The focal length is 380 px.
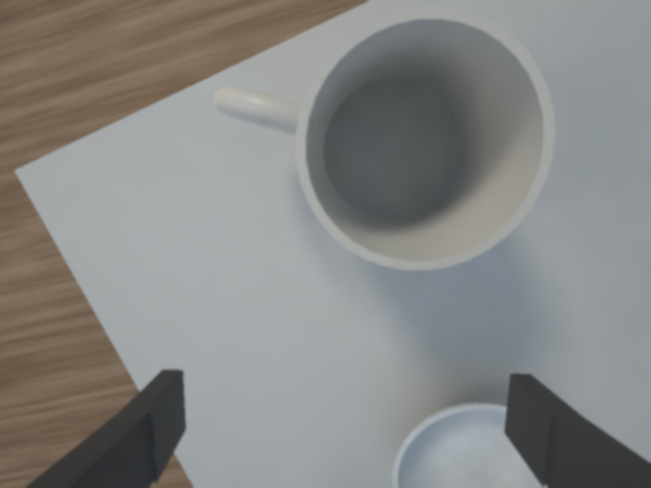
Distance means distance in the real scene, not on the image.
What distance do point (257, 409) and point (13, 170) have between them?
192 millimetres

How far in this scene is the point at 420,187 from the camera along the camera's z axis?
0.631ft

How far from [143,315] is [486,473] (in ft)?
0.731

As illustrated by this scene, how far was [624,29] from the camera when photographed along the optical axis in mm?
175

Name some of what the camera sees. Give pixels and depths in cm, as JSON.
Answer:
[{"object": "bowl", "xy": [462, 451], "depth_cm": 22.5}]

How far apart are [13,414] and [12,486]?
2.24 inches

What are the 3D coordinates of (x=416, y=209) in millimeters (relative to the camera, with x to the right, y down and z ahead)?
(46, -18, 195)

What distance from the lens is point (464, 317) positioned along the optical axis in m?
0.211

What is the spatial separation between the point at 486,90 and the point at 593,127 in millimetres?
89

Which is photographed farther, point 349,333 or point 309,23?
point 349,333

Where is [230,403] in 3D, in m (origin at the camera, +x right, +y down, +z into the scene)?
(-0.057, 0.097, 0.232)

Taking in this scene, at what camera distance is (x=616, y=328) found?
207 millimetres

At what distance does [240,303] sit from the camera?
0.711ft

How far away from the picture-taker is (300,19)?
0.183 m

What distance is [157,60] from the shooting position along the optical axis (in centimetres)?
19.1

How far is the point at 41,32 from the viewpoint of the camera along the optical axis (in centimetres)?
19.1

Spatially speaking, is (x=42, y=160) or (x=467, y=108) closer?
(x=467, y=108)

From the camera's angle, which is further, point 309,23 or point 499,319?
point 499,319
